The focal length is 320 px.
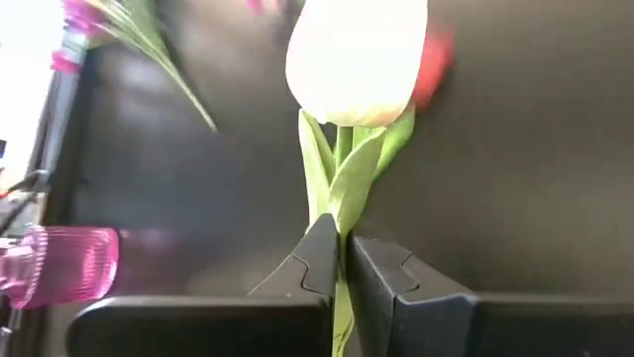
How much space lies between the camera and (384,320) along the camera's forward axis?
6.5cm

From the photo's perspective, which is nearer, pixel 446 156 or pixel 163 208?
pixel 446 156

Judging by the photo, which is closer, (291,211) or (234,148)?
(291,211)

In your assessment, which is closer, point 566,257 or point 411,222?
point 566,257

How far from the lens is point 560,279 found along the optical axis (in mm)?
172

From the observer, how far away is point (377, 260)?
7.2 centimetres

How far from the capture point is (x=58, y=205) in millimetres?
383

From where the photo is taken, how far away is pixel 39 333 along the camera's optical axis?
35.8cm

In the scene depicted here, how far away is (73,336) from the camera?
1.34 inches

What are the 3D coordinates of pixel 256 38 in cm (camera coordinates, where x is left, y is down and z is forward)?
(5.8, -13.5, 31.6)

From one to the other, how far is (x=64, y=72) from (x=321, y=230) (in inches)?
19.85

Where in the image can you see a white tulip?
(358, 55)

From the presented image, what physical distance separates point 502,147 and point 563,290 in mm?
85

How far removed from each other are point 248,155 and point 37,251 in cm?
19.7

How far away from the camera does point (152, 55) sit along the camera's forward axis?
0.363 meters

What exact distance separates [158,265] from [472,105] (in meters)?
0.303

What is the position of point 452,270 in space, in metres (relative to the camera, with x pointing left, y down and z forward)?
(-0.084, 0.057, 0.196)

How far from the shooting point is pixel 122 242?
1.121 feet
